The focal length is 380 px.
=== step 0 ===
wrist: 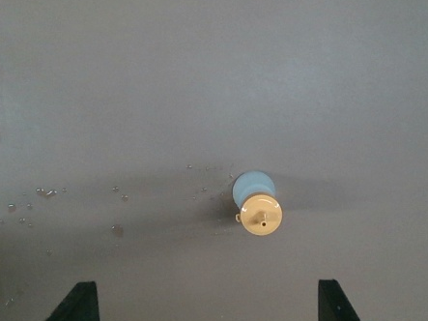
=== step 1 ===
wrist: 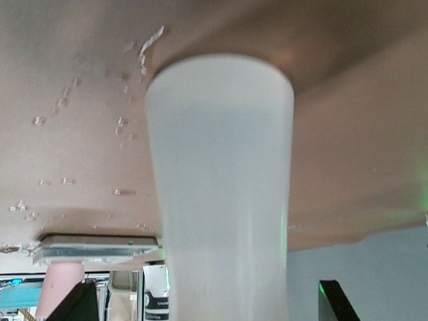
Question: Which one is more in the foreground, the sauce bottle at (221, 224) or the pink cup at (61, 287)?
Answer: The sauce bottle

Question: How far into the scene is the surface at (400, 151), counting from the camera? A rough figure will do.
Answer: 28 centimeters

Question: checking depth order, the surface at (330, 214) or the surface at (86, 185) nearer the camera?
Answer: The surface at (86, 185)

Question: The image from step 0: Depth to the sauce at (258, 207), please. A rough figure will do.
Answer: 47 centimeters

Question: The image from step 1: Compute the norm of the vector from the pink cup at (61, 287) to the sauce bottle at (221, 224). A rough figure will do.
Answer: 56 centimeters

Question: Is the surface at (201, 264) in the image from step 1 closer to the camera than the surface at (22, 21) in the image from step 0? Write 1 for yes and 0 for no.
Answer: 1

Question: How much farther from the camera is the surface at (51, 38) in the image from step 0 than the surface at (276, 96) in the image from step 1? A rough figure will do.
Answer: 45 centimeters

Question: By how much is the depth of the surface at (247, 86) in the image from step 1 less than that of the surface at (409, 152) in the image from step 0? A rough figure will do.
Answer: 45 centimeters

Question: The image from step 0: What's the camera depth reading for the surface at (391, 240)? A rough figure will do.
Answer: 63 centimeters

